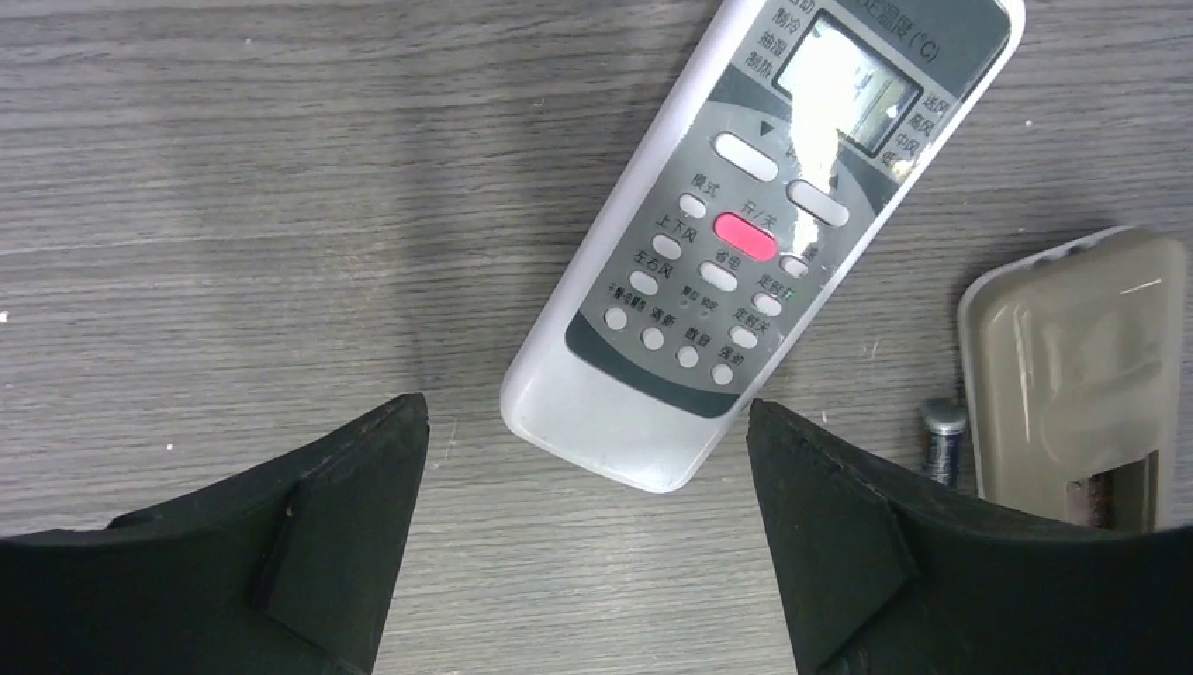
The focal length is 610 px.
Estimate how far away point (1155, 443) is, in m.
0.155
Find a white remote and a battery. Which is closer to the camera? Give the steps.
White remote: at (826, 92), depth ≈ 11.7 cm
Battery: at (946, 415), depth ≈ 17.0 cm
Depths: 11.7 < 17.0
Answer: white remote
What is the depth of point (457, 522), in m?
0.174
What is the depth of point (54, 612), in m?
0.051
